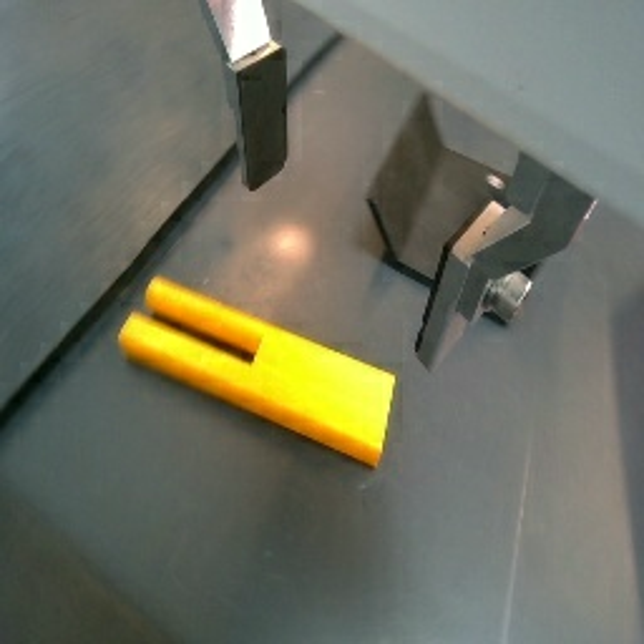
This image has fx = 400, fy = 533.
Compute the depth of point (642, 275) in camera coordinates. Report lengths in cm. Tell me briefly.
Roughly 28.8 cm.
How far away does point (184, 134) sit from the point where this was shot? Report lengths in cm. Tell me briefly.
28.5 cm from the camera.
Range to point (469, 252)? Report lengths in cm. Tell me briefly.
About 10.6 cm.
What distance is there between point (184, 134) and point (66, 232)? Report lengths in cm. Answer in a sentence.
The distance is about 10.0 cm.
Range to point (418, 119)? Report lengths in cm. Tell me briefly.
Depth: 30.5 cm.
